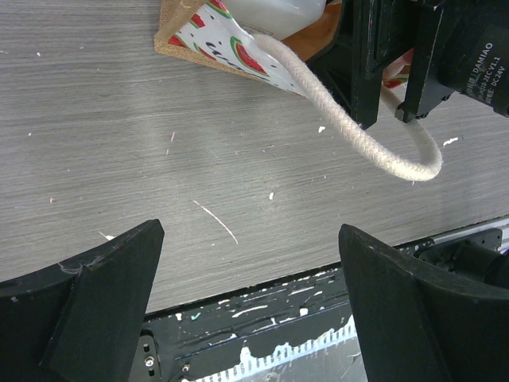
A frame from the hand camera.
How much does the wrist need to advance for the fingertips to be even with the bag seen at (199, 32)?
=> ~0.169 m
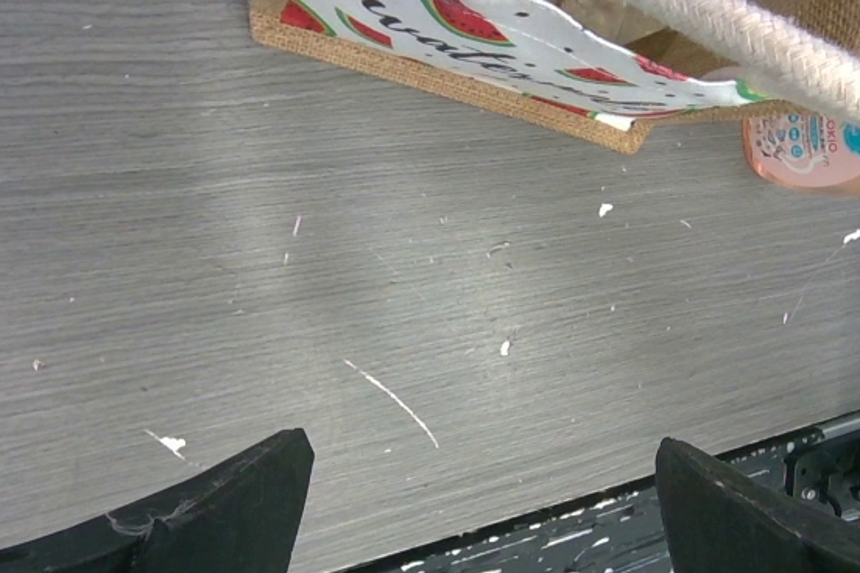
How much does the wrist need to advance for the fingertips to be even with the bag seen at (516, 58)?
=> ~0.159 m
